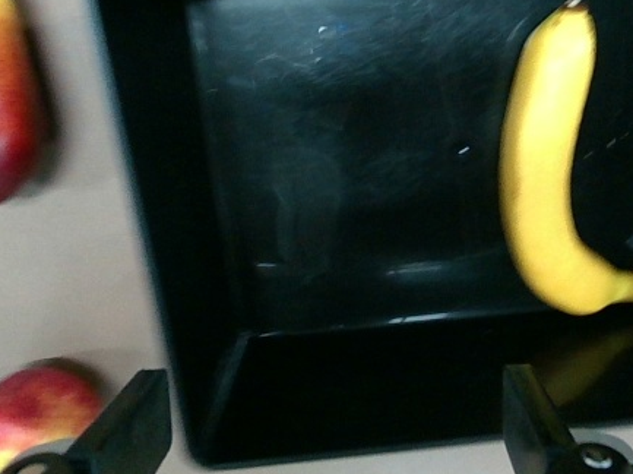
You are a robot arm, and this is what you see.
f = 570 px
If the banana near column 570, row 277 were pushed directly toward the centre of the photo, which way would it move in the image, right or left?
left
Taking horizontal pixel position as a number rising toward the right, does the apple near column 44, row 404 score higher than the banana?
no
